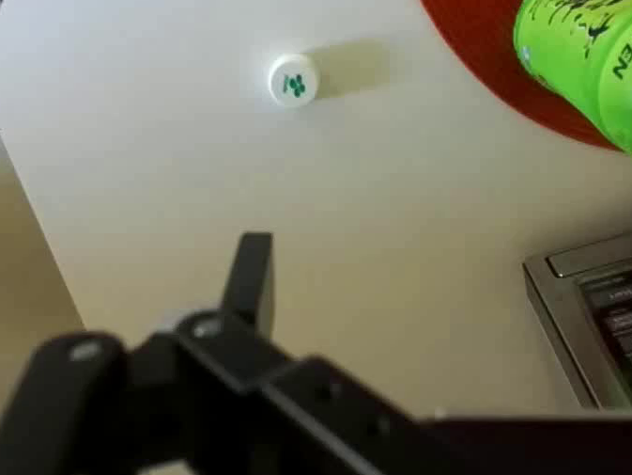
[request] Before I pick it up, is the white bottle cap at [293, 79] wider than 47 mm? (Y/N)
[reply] N.
